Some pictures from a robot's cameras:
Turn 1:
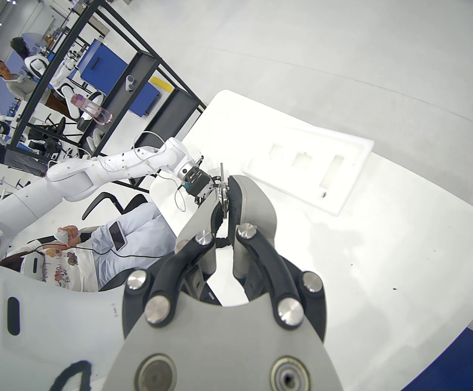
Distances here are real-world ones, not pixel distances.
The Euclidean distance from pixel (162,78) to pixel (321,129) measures 7.3 feet.
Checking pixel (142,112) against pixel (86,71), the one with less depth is pixel (86,71).
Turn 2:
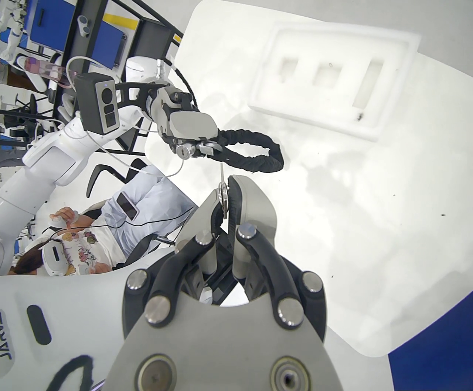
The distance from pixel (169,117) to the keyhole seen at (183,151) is 0.2 feet.
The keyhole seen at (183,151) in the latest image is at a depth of 0.7 feet.
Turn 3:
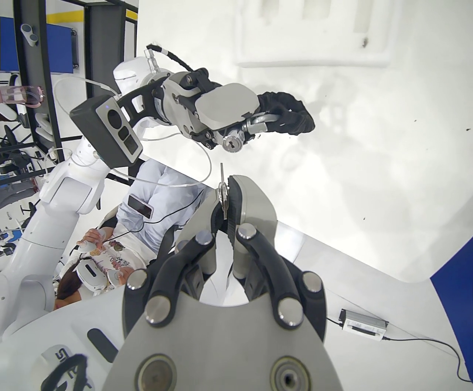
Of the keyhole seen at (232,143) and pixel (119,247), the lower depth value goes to the keyhole seen at (232,143).
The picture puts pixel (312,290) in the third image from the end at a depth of 0.2 feet.
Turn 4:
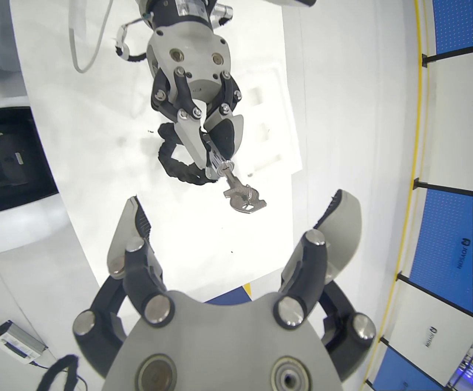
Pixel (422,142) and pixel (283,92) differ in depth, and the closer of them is pixel (283,92).
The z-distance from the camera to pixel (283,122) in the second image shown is 1.5 feet.
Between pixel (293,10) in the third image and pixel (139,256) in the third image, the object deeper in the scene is pixel (139,256) in the third image.
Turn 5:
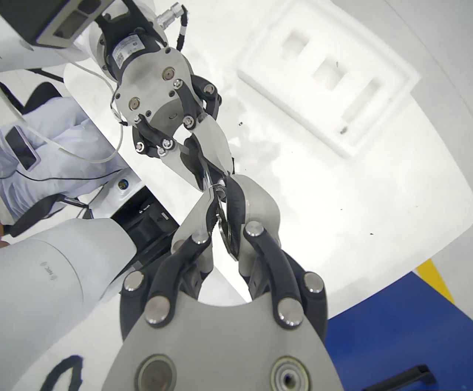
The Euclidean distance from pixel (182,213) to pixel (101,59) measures 1.2 feet.
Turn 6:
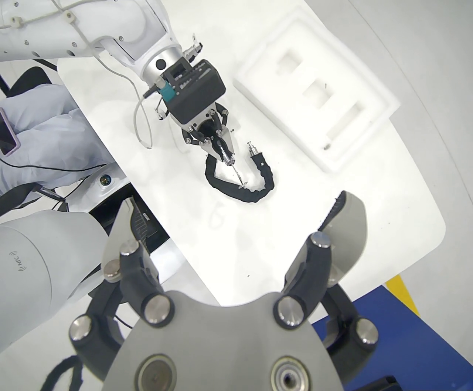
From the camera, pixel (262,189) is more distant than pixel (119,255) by 1.1 feet.
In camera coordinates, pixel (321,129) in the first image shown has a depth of 1.6 feet.
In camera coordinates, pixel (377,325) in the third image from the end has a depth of 8.6 feet.
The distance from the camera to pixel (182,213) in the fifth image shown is 1.5 feet.
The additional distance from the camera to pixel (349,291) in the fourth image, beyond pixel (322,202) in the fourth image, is 1.6 feet.
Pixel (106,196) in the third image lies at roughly 7.5 feet from the camera.
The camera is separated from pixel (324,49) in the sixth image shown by 1.1 feet.
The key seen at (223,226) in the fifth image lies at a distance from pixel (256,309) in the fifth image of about 0.2 feet.
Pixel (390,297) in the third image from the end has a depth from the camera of 8.5 feet.
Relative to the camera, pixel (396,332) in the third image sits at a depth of 3.4 feet.
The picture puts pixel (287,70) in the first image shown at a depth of 4.7 feet.
